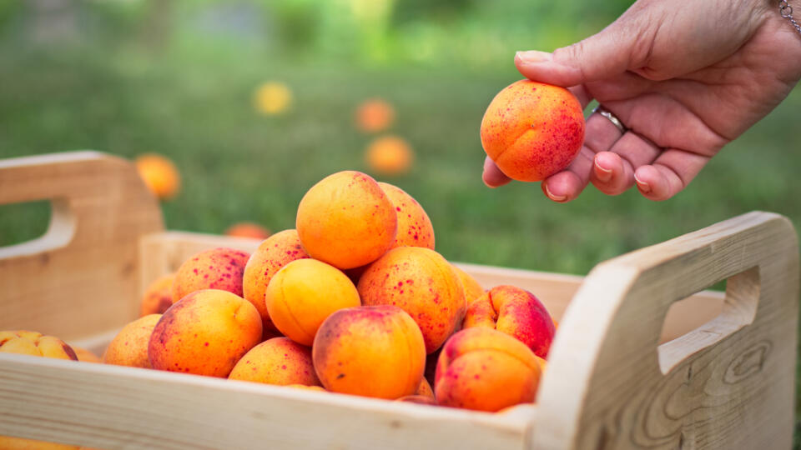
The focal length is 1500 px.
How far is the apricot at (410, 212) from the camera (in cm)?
72.3
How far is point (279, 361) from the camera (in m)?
0.66
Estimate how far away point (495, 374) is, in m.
0.62
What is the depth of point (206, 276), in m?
0.72
